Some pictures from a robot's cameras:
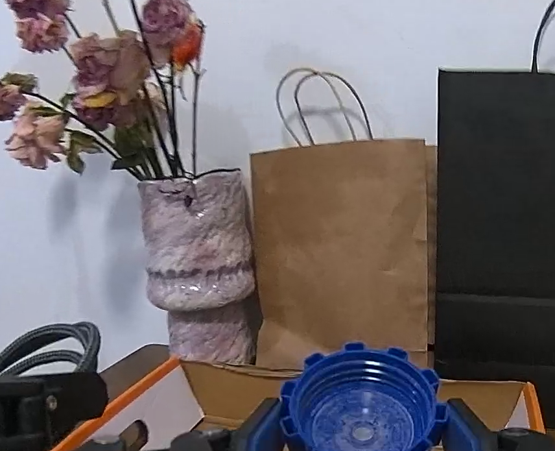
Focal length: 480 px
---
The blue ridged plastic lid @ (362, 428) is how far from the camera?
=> It's 13.1 cm away.
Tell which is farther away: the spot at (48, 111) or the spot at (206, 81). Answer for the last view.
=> The spot at (206, 81) lies farther out.
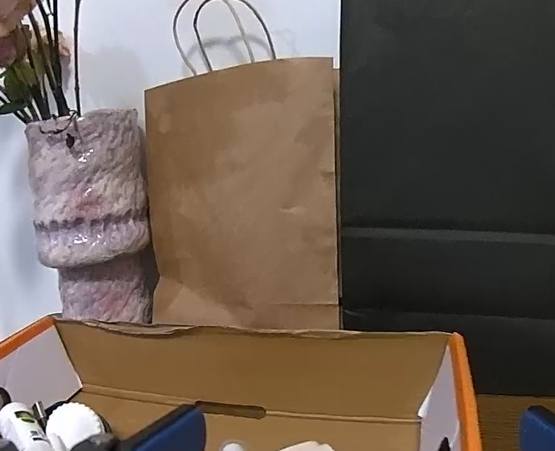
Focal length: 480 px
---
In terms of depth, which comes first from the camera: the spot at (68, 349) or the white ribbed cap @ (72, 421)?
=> Closer: the white ribbed cap @ (72, 421)
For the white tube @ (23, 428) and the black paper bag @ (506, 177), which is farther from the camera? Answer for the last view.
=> The black paper bag is further away.
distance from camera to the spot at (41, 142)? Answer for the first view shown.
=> The spot at (41, 142) sits about 48.1 cm away.
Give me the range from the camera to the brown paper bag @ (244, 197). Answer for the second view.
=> That's 42.6 cm.
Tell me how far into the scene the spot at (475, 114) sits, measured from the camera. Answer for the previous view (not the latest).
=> It's roughly 37.9 cm from the lens.
